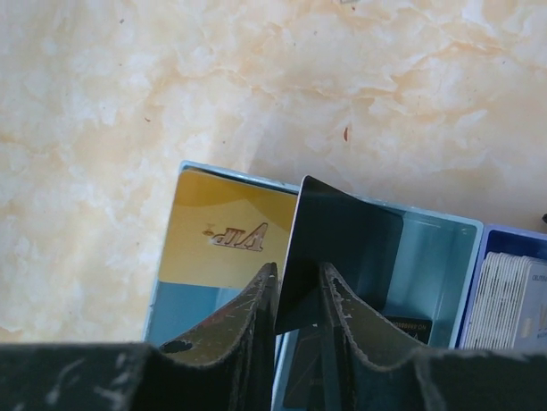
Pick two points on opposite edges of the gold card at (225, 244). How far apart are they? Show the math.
Real size: about 5.4 cm
Opposite edges: (217, 287), (239, 183)
Size in pixels = sqrt((239 - 217)^2 + (287 - 183)^2) = 106 px
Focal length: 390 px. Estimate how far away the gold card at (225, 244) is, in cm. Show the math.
Depth = focal length * real size / size in pixels = 390 * 5.4 / 106 = 19.9 cm
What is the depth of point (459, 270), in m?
0.208
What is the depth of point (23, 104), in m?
0.314
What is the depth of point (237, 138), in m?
0.268
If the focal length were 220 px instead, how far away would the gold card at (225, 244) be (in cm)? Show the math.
Depth = focal length * real size / size in pixels = 220 * 5.4 / 106 = 11.2 cm
